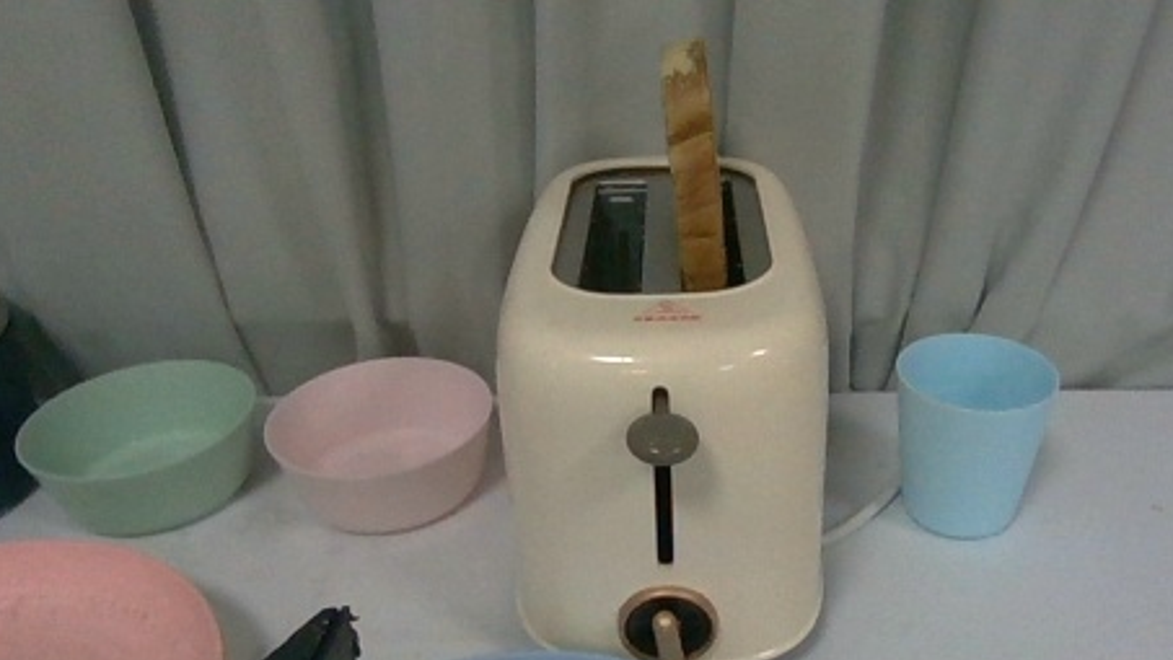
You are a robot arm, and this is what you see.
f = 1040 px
Query: Which direction, left or right, would a camera pan that heads away from the light blue cup?
Result: left
Query: A hand reaching in from which edge of the photo is less likely to knock the light blue cup, left or right?
Result: left
